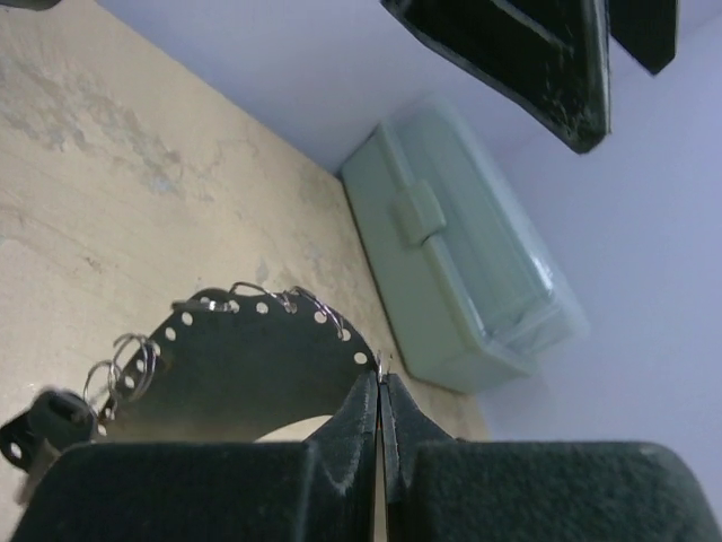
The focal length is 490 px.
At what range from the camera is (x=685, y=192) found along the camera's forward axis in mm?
728

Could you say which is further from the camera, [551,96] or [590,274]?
[590,274]

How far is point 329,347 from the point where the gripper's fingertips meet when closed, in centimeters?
1.9

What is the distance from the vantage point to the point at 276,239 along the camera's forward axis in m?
0.556

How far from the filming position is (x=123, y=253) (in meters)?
0.365

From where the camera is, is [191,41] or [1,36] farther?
[191,41]

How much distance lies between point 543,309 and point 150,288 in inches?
16.50

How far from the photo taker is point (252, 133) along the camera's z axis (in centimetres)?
65.1

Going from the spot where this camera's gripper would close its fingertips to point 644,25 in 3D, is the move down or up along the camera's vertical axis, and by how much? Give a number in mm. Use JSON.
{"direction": "up", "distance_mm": 137}

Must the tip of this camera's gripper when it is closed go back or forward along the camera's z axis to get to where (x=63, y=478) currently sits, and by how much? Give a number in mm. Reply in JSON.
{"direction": "back", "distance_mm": 114}

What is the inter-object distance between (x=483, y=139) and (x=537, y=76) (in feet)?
2.521

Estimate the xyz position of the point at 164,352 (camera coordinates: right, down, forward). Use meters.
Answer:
(-0.065, 0.027, 0.166)

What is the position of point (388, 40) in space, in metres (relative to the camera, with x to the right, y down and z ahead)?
(0.039, -0.324, 0.689)

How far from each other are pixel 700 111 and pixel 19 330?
921 millimetres

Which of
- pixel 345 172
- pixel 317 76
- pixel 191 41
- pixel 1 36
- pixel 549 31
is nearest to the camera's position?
pixel 549 31

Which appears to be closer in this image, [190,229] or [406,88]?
[190,229]

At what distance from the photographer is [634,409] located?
67.2 cm

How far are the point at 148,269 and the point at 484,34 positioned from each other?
0.305 metres

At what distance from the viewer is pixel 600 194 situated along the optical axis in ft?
2.643

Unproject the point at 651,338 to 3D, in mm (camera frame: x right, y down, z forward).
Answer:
(425, 98, 690)

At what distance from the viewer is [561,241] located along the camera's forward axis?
0.819 m

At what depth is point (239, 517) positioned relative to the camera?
3.1 cm

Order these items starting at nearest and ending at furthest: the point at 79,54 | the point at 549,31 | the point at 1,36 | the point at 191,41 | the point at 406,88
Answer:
the point at 549,31
the point at 1,36
the point at 79,54
the point at 191,41
the point at 406,88

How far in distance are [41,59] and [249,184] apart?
0.728ft

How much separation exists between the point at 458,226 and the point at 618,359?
323mm

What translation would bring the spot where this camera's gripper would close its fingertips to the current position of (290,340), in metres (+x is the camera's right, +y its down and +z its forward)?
(-0.029, -0.006, 0.013)

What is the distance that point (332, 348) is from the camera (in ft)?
0.519
